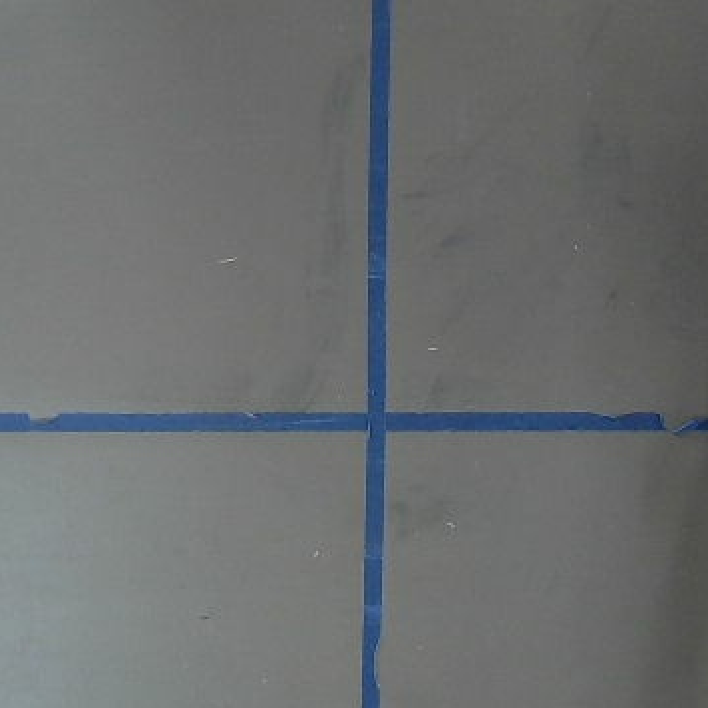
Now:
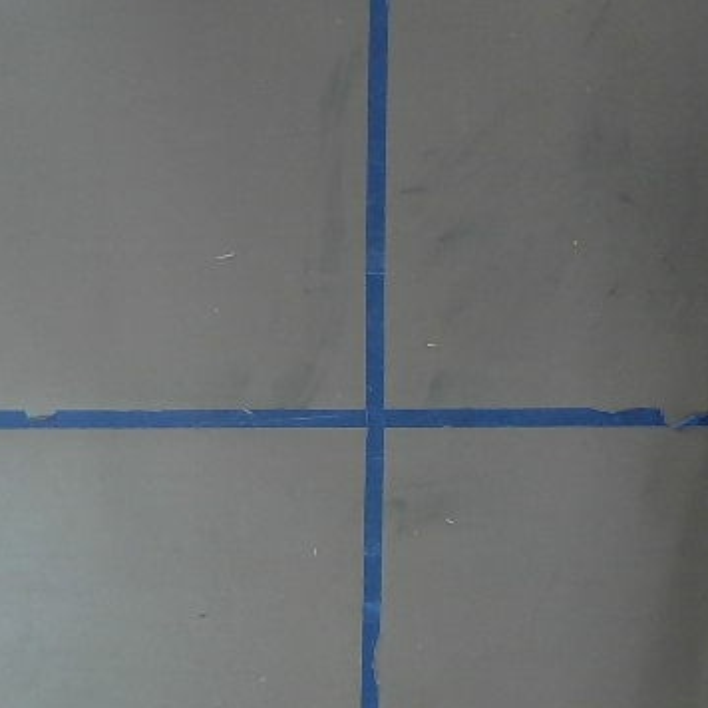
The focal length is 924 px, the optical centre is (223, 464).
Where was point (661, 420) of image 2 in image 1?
[660, 424]
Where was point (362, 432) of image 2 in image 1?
[364, 435]
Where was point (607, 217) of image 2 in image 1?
[607, 223]
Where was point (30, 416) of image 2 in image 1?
[33, 419]
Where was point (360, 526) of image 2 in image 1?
[361, 528]
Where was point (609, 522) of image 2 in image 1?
[609, 525]
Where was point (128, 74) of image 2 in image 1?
[131, 79]
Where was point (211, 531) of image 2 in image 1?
[213, 534]
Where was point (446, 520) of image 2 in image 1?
[446, 523]
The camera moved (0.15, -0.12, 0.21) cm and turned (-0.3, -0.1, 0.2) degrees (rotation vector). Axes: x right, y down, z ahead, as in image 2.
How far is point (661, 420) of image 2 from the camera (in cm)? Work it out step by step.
Match in image 1: (660, 424)
Lens distortion: small
With the camera's turn undone = (660, 424) rotated by (0.3, 0.1, -0.2) degrees = (662, 418)
Parallax in y = 418 - 420 = -2 px, too small to triangulate
Depth ≈ 49.1 cm
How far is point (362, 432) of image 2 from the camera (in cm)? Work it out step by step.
Match in image 1: (364, 435)
Lens distortion: small
With the camera's turn undone = (364, 435) rotated by (0.3, 0.1, -0.2) degrees = (366, 430)
Parallax in x = 366 - 362 = 4 px, too small to triangulate
Depth ≈ 49.8 cm
